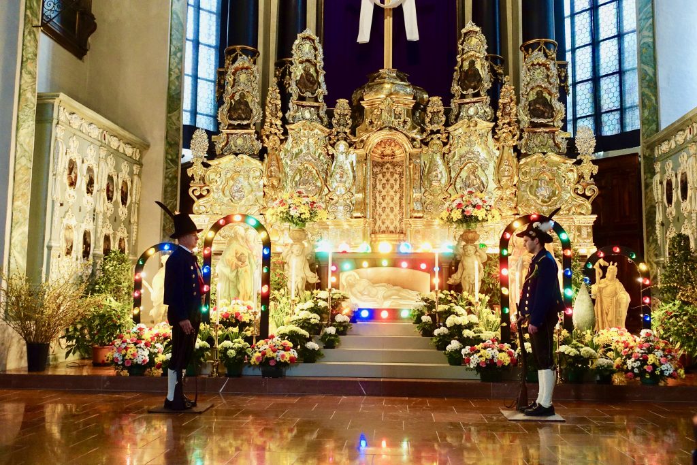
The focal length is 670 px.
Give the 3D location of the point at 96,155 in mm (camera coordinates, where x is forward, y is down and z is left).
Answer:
(12641, -1445, 4739)

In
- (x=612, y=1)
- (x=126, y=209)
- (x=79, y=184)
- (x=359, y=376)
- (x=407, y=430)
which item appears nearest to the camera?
(x=407, y=430)

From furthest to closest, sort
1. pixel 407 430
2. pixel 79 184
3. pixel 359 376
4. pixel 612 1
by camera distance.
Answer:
pixel 612 1, pixel 79 184, pixel 359 376, pixel 407 430

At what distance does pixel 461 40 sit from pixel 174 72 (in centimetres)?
654

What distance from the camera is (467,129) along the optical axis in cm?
1456

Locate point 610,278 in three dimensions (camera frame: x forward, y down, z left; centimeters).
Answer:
(1147, 78, -446)

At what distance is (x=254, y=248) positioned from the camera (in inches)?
505

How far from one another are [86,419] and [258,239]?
6816 mm

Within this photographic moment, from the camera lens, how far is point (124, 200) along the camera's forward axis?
1402 cm

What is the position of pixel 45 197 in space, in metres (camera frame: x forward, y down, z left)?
(10.98, -0.57, 4.95)

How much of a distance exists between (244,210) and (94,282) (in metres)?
3.56

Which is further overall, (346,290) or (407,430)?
(346,290)

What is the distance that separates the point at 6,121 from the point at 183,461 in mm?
7582

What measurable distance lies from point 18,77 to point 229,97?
519 cm

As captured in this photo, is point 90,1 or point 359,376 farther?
point 90,1

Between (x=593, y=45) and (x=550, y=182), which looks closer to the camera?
(x=550, y=182)

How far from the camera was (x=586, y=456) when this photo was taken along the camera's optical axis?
5434 millimetres

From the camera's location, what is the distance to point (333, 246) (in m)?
14.4

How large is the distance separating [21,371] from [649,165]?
11972 millimetres

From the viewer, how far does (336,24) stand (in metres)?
18.0

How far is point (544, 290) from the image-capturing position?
278 inches

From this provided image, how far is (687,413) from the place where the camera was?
25.4 ft

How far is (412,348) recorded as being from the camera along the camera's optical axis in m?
10.7
